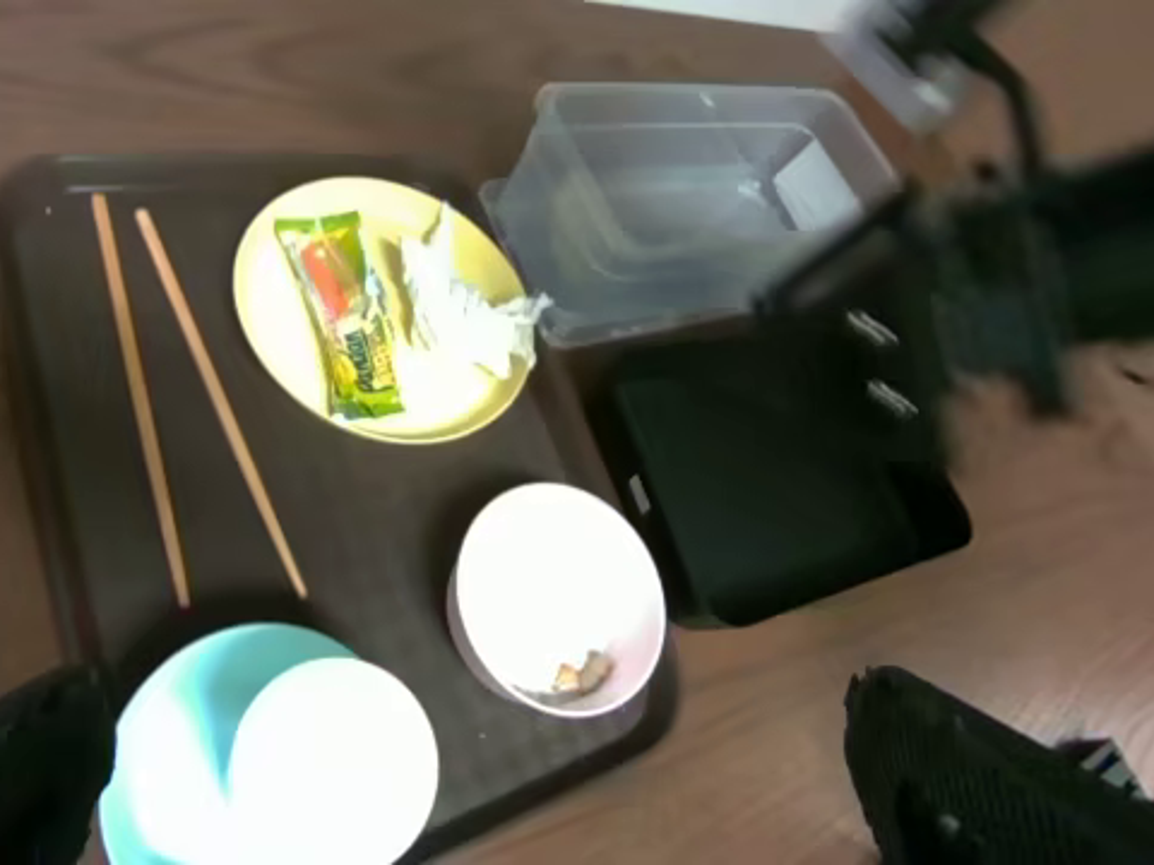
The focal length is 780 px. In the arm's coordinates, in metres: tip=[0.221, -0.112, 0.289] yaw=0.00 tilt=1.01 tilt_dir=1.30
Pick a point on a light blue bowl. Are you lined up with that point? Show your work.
Light blue bowl: pixel (162, 801)
Going straight down, the gripper lands at: (225, 802)
Offset right in the picture ≈ -0.016 m
Offset up in the picture ≈ 0.003 m
Picture right, in the arm's axes = (cos(yaw), sin(yaw)) = (cos(0.00), sin(0.00)) = (1.000, 0.000)
Picture up, in the arm's axes = (-sin(yaw), cos(yaw)) = (0.000, 1.000)
Move = offset right * picture right + offset up * picture up = -0.016 * (1.000, 0.000) + 0.003 * (0.000, 1.000) = (-0.016, 0.003) m
Target = tip + move = (0.221, -0.112) + (-0.016, 0.003) = (0.205, -0.109) m
Distance to move = sqrt((-0.016)^2 + 0.003^2) = 0.016 m
Lined up (within 0.02 m)? 0.016 < 0.02, so yes
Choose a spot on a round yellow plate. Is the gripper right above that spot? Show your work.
Round yellow plate: pixel (460, 397)
Going straight down, the gripper lands at: (225, 802)
Offset right in the picture ≈ 0.112 m
Offset up in the picture ≈ 0.231 m
Picture right, in the arm's axes = (cos(yaw), sin(yaw)) = (cos(0.00), sin(0.00)) = (1.000, 0.000)
Picture up, in the arm's axes = (-sin(yaw), cos(yaw)) = (0.000, 1.000)
Move = offset right * picture right + offset up * picture up = 0.112 * (1.000, 0.000) + 0.231 * (0.000, 1.000) = (0.112, 0.231) m
Target = tip + move = (0.221, -0.112) + (0.112, 0.231) = (0.333, 0.119) m
Distance to move = sqrt(0.112^2 + 0.231^2) = 0.257 m
Lined up (within 0.02 m)? 0.257 >= 0.02, so no
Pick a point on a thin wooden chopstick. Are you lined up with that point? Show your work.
Thin wooden chopstick: pixel (145, 217)
Going straight down, the gripper lands at: (225, 802)
Offset right in the picture ≈ -0.083 m
Offset up in the picture ≈ 0.302 m
Picture right, in the arm's axes = (cos(yaw), sin(yaw)) = (cos(0.00), sin(0.00)) = (1.000, 0.000)
Picture up, in the arm's axes = (-sin(yaw), cos(yaw)) = (0.000, 1.000)
Move = offset right * picture right + offset up * picture up = -0.083 * (1.000, 0.000) + 0.302 * (0.000, 1.000) = (-0.083, 0.302) m
Target = tip + move = (0.221, -0.112) + (-0.083, 0.302) = (0.138, 0.190) m
Distance to move = sqrt((-0.083)^2 + 0.302^2) = 0.313 m
Lined up (within 0.02 m)? 0.313 >= 0.02, so no
